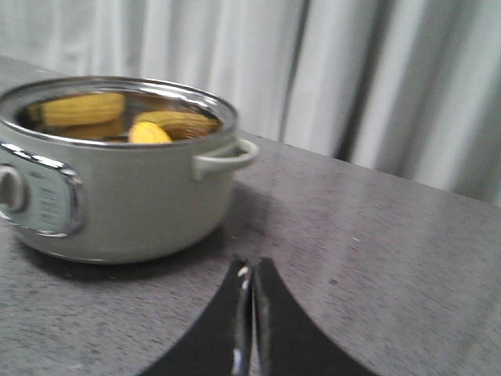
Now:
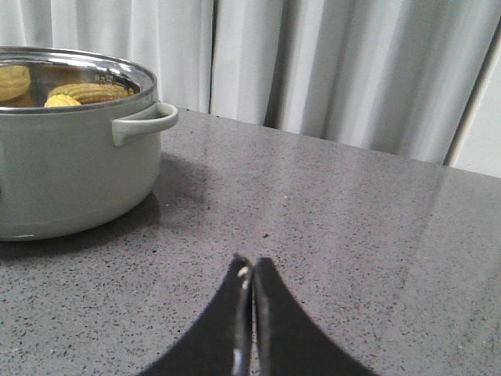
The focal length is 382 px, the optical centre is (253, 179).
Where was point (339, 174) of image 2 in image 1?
[416, 218]
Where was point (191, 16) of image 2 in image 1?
[272, 47]
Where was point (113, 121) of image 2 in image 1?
[194, 157]
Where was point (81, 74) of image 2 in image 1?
[169, 104]
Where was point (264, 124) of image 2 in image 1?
[336, 156]
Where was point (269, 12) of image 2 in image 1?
[352, 45]
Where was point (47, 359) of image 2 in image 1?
out of view
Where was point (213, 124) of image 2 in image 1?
[284, 154]
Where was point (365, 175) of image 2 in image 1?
[445, 221]
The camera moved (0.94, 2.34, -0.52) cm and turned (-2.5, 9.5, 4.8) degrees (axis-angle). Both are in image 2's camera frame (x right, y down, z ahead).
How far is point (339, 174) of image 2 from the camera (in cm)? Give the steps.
Same point in image 1: (416, 218)
Lens distortion: small
Without the rotation = (416, 218) rotated by (2.5, -9.5, -4.8) degrees = (347, 189)
Shift in y = 189 - 174 = 15 px
Pixels from centre = 189 - 179 = 10 px
Depth = (focal length * move down - pixels from centre * move ahead) / shift = (382 * 2.34 - 10 * (-0.52)) / 15 = (893.88 - (-5.2)) / 15 = 899.08 / 15 = 59.9 cm
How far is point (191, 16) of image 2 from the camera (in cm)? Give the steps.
Same point in image 1: (272, 47)
Lens distortion: small
Without the rotation = (272, 47) rotated by (2.5, -9.5, -4.8) degrees = (196, 28)
Shift in y = 28 - 16 = 12 px
Pixels from centre = 28 - 179 = -151 px
Depth = (focal length * move down - pixels from centre * move ahead) / shift = (382 * 2.34 - (-151) * (-0.52)) / 12 = (893.88 - 78.52) / 12 = 815.36 / 12 = 67.9 cm
